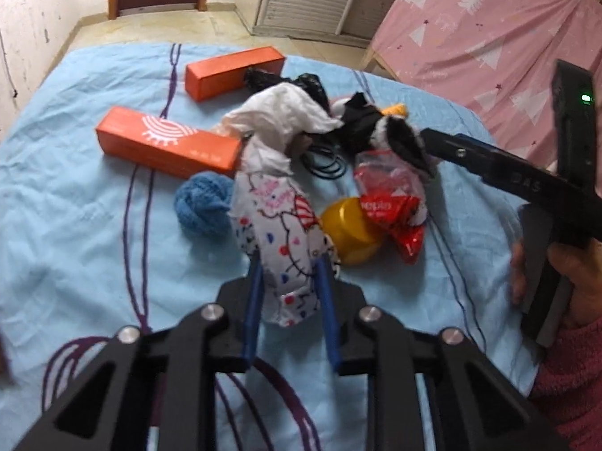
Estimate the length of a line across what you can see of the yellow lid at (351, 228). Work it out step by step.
Real span: about 3.8 cm
Edges: (336, 201), (368, 258)
Span in the image = sqrt((368 - 336)^2 + (258 - 201)^2) = 65 px
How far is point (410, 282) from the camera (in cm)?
16.1
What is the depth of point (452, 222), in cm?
20.6
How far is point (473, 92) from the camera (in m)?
1.157
